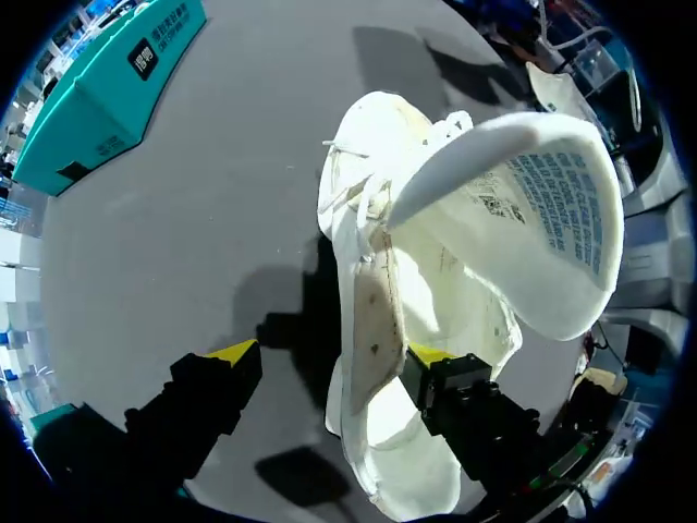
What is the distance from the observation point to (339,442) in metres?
0.16

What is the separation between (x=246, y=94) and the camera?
190 millimetres

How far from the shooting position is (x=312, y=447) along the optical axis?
0.524ft

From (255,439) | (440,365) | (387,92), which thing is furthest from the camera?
(387,92)

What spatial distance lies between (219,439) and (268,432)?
0.06 meters

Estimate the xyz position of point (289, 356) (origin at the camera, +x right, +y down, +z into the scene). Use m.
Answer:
(-0.040, 0.077, 0.168)

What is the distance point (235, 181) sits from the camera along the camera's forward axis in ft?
0.59

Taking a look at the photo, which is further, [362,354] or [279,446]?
[279,446]

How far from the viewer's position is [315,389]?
16.7 cm

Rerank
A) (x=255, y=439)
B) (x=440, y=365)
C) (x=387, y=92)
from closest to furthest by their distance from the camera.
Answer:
(x=440, y=365), (x=255, y=439), (x=387, y=92)

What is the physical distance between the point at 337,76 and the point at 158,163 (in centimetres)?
22.0

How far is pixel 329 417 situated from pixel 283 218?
173 millimetres

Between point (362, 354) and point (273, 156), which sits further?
point (273, 156)

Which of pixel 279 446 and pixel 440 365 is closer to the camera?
pixel 440 365

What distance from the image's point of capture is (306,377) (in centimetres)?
16.7

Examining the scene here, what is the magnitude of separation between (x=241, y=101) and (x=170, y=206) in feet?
0.43

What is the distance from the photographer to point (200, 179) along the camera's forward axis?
6.98 inches

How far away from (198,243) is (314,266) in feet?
0.34

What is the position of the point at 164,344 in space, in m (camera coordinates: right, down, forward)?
(-0.164, 0.080, 0.159)

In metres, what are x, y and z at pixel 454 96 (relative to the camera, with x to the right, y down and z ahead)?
(0.144, -0.206, 0.209)

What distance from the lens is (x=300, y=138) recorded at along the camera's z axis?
0.615 ft

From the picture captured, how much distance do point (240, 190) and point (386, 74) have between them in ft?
0.70

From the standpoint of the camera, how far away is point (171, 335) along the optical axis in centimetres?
16.1
